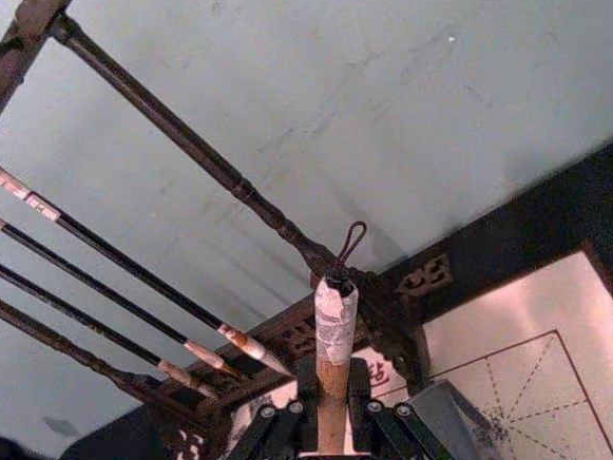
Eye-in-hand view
What is the range offset of the point at (182, 198) behind the point at (197, 46), in m? approx. 0.096 m
Which one's further back, the point at (311, 393) or the point at (53, 356)? the point at (53, 356)
How far into the scene is the point at (389, 419), counting from the camera, in m? approx. 0.140 m
The point at (270, 285) vs the point at (90, 153): is the first one nearer the camera? True or false? false
Find the real distance, not the image one, between the point at (53, 356) and the point at (270, 285). (in m) approx. 0.389 m
